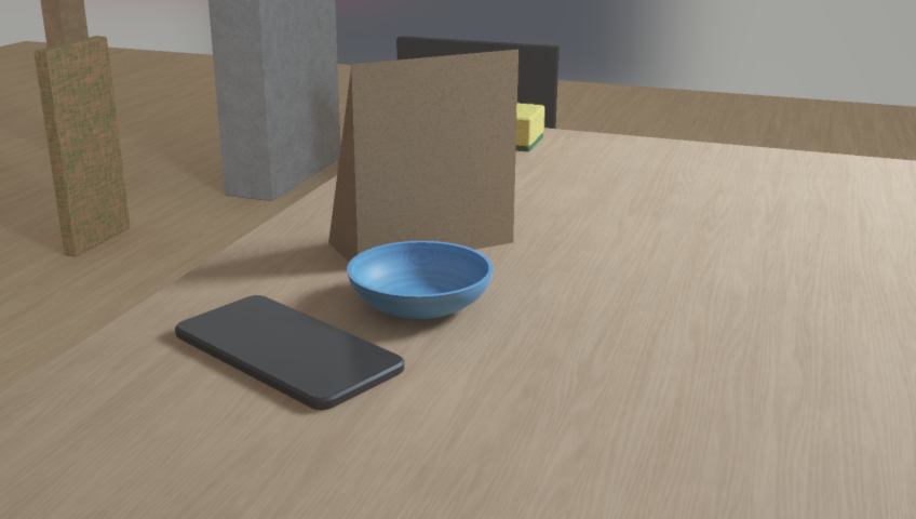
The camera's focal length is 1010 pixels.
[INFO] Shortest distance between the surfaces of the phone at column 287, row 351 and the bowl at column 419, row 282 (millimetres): 30
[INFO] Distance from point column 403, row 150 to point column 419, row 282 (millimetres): 104
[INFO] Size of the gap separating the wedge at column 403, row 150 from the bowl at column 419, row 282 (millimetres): 28
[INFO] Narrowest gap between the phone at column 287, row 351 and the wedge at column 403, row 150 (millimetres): 91
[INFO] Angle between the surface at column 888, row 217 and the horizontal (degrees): 0
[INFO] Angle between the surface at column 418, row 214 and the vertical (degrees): 0
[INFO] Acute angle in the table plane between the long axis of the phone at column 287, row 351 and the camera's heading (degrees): 48
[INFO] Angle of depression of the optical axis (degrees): 22
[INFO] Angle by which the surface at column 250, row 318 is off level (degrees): 0
